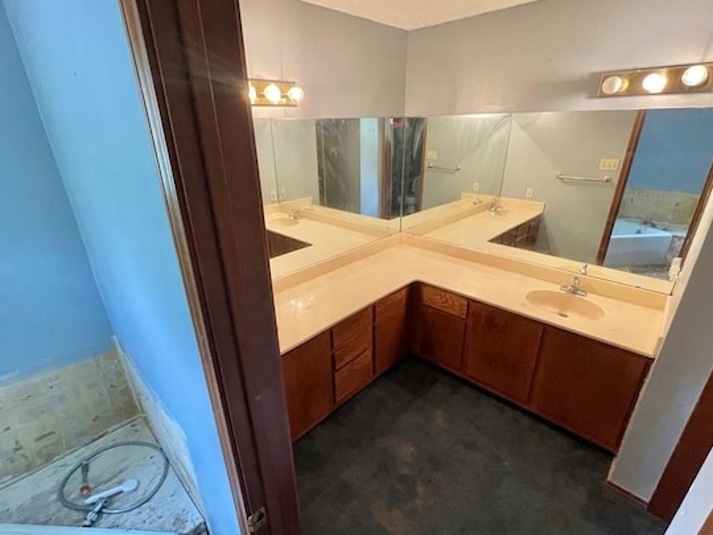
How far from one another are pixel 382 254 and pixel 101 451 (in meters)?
2.08

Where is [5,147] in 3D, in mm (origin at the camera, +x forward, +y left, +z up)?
(986, 1002, 342)

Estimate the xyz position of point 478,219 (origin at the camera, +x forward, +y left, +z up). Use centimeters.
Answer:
(271, -94, 36)

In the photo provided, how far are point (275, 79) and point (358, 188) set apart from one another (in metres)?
0.89

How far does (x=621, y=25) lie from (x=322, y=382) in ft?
7.97

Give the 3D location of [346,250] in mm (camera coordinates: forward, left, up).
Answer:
(2624, 76, 126)

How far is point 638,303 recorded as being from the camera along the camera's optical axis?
2.04 m

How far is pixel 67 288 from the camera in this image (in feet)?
3.90

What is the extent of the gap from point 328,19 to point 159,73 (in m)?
2.11

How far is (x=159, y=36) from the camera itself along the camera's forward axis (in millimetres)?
382

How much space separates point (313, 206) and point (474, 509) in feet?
6.37

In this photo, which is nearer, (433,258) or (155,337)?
(155,337)

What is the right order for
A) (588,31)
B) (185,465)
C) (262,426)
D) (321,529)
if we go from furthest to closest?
(588,31) > (321,529) > (185,465) > (262,426)

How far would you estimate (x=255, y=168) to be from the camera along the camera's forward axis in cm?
51

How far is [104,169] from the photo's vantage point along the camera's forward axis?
0.70m

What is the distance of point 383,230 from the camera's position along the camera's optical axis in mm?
2831

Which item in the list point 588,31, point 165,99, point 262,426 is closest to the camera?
point 165,99

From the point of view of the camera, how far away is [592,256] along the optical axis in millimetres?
2208

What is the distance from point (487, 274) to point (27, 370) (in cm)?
243

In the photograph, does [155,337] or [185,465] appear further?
[185,465]

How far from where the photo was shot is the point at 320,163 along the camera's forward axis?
2319 millimetres

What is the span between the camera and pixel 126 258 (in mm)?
792

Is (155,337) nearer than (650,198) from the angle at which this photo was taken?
Yes
